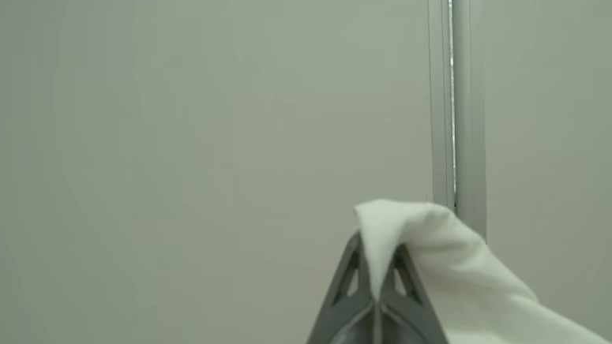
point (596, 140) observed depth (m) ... 0.520
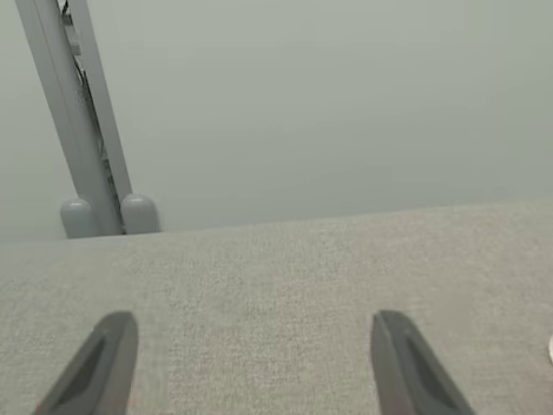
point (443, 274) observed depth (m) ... 0.285
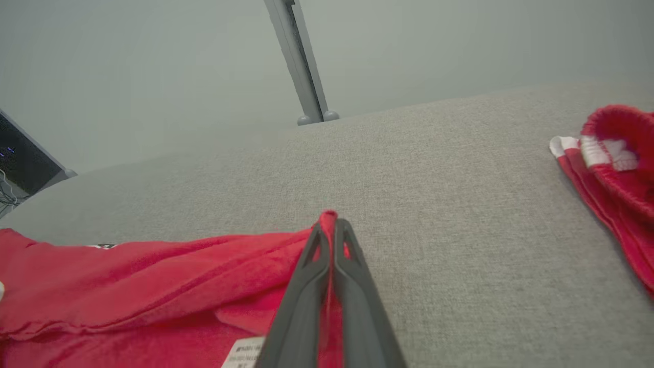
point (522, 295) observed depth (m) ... 0.121
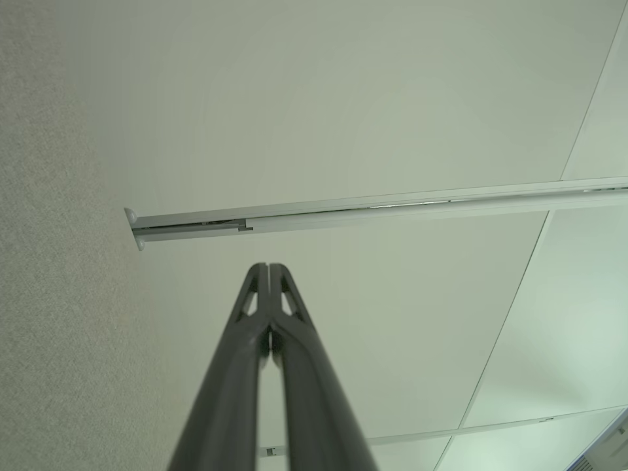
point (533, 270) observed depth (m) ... 0.983
